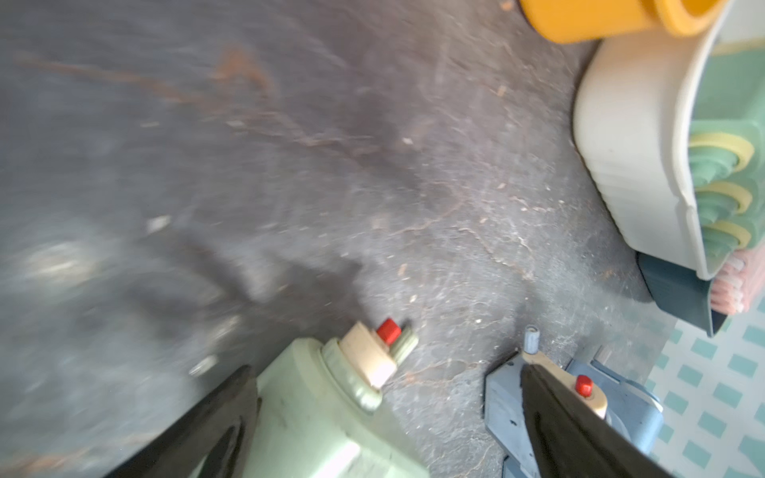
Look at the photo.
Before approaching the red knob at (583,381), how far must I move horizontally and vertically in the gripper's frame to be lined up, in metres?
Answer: Shift 0.127 m to the right and 0.071 m down.
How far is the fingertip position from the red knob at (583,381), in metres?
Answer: Looks like 0.154 m.
